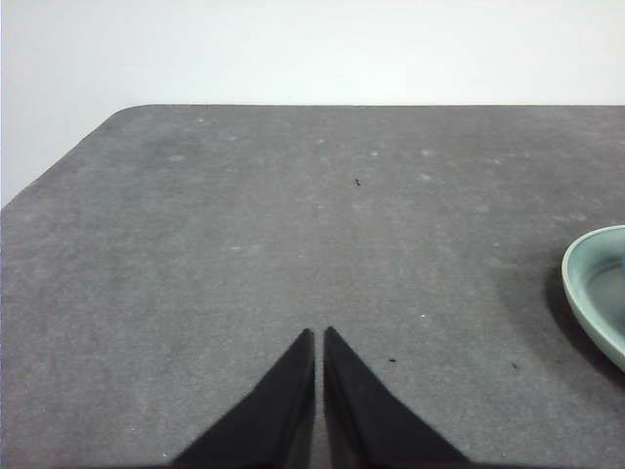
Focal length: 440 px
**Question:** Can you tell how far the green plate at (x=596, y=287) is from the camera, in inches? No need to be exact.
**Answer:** It's 13 inches away.

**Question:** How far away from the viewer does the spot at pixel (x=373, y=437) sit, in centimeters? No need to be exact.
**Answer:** About 7 centimeters from the camera.

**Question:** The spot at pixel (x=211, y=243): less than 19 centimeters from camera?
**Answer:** no

